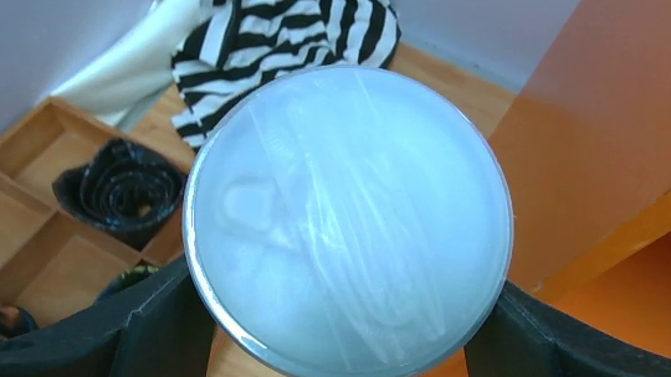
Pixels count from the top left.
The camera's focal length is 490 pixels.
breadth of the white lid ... 3 inches
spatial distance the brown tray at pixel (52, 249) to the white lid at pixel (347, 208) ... 16 inches
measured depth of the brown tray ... 16 inches
